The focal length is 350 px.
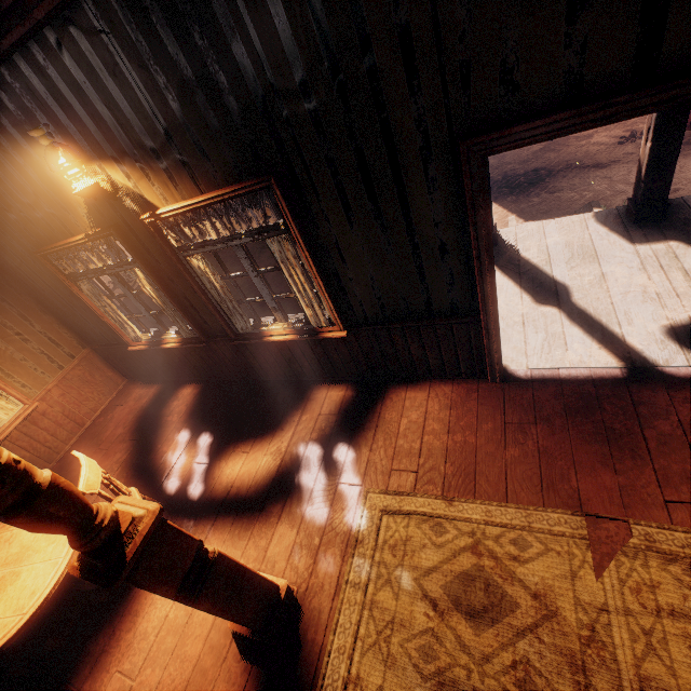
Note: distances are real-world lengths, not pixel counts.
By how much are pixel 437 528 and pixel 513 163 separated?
10045 mm

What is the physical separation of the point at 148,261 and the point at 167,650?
3615 mm

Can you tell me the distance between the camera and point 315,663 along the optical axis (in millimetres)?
2424

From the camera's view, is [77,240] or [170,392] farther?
[170,392]

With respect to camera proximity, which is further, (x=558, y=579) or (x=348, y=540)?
(x=348, y=540)

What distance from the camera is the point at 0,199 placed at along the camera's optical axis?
3.75 metres

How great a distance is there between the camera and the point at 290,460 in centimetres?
373

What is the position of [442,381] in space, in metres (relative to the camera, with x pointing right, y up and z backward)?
(1.06, -0.40, -3.78)

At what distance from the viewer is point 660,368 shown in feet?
10.0

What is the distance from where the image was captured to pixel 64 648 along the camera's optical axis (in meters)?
3.11

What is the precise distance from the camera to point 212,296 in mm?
3861

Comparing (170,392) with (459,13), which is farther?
(170,392)

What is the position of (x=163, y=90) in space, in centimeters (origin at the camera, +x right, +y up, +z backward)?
(-129, 182, -246)

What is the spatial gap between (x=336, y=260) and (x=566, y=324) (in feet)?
8.51

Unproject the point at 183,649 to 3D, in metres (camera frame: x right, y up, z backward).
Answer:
(-1.31, -2.44, -2.78)

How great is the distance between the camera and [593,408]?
3.02m

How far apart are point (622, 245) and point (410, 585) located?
4570mm

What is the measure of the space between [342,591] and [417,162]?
10.5 feet

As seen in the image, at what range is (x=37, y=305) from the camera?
5078 mm

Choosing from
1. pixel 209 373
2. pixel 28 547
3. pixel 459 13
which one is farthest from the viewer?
pixel 209 373

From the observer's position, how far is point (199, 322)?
14.3 feet

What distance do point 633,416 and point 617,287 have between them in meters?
1.70

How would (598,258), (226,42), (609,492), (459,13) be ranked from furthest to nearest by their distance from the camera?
1. (598,258)
2. (609,492)
3. (226,42)
4. (459,13)
